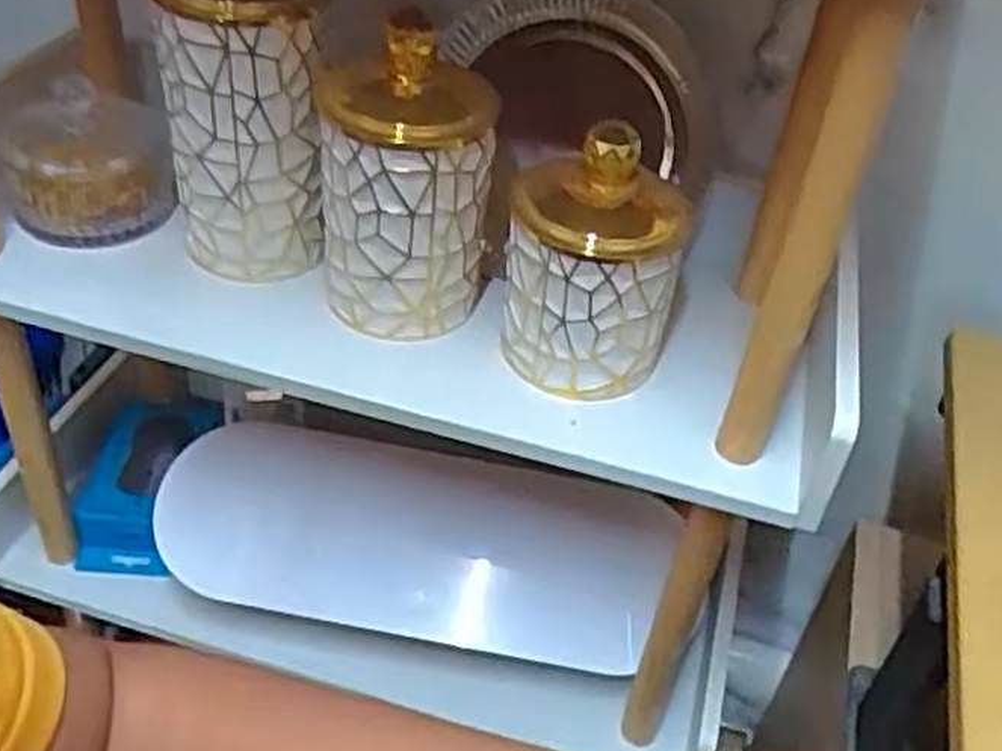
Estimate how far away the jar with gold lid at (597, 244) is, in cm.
58.8
